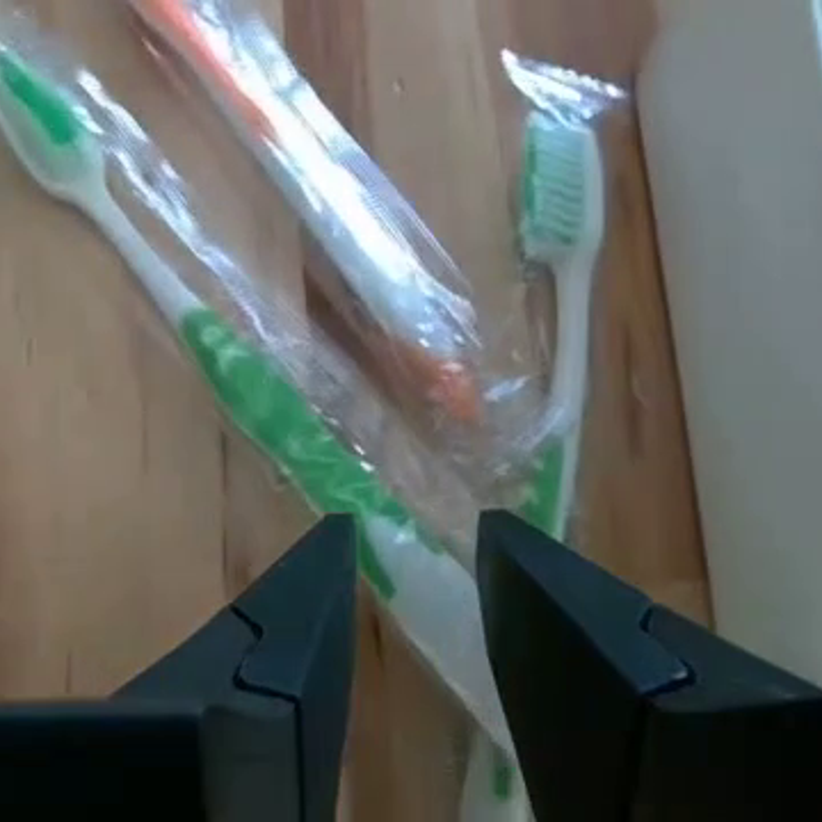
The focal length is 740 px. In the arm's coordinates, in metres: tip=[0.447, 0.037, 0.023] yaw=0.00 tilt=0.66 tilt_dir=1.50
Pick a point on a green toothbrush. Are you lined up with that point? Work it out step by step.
Green toothbrush: pixel (229, 391)
Spot straight below the gripper: (413, 549)
Error right in the image ~ -0.033 m
Error up in the image ~ 0.029 m
Image right, in the arm's axes = (cos(yaw), sin(yaw)) = (cos(0.00), sin(0.00)) = (1.000, 0.000)
Image up, in the arm's axes = (-sin(yaw), cos(yaw)) = (0.000, 1.000)
Move = error right * image right + error up * image up = -0.033 * (1.000, 0.000) + 0.029 * (0.000, 1.000) = (-0.033, 0.029) m
New position = tip + move = (0.447, 0.037) + (-0.033, 0.029) = (0.414, 0.066) m
Distance to move = sqrt((-0.033)**2 + 0.029**2) = 0.044 m
Lined up (within 0.02 m)? 0.044 >= 0.02, so no
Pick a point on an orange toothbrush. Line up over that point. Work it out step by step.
Orange toothbrush: pixel (323, 158)
Spot straight below the gripper: (413, 549)
Error right in the image ~ -0.017 m
Error up in the image ~ 0.080 m
Image right, in the arm's axes = (cos(yaw), sin(yaw)) = (cos(0.00), sin(0.00)) = (1.000, 0.000)
Image up, in the arm's axes = (-sin(yaw), cos(yaw)) = (0.000, 1.000)
Move = error right * image right + error up * image up = -0.017 * (1.000, 0.000) + 0.080 * (0.000, 1.000) = (-0.017, 0.080) m
New position = tip + move = (0.447, 0.037) + (-0.017, 0.080) = (0.430, 0.117) m
Distance to move = sqrt((-0.017)**2 + 0.080**2) = 0.082 m
Already lined up (within 0.02 m)? 0.082 >= 0.02, so no
